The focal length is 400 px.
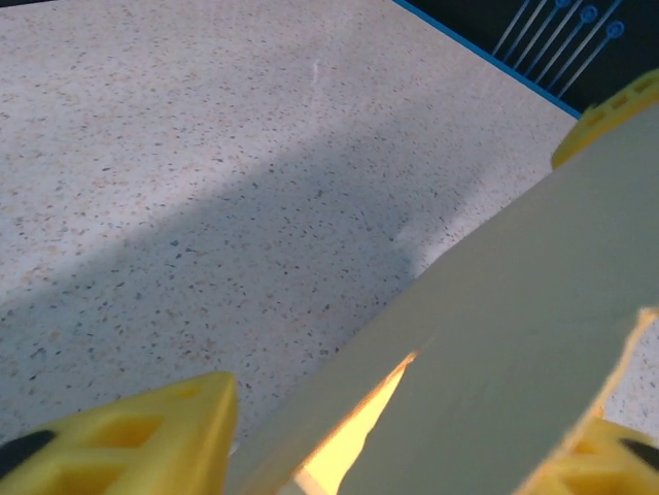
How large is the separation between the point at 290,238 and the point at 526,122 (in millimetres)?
358

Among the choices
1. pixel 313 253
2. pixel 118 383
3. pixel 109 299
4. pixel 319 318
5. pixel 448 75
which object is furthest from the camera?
pixel 448 75

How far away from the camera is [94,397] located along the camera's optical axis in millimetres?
175

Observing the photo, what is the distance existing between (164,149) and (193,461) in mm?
249

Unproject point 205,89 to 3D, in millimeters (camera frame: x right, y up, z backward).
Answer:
(-101, 128, -325)

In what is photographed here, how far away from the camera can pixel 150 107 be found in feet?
0.96

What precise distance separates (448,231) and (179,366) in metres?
0.21

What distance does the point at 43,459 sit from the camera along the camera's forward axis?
0.06 meters

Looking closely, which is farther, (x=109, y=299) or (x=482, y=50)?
(x=482, y=50)

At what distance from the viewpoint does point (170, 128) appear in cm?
28.7

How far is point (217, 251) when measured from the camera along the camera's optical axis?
0.24 meters

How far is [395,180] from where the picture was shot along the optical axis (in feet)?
1.07

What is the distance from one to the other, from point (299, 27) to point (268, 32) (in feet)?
0.14

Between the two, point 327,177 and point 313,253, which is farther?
point 327,177

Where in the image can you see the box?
[515, 340]

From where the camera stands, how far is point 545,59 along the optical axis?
21.39 inches

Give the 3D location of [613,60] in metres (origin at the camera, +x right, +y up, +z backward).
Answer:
(0.359, 0.236, -0.502)

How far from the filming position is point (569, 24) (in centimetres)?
50.8
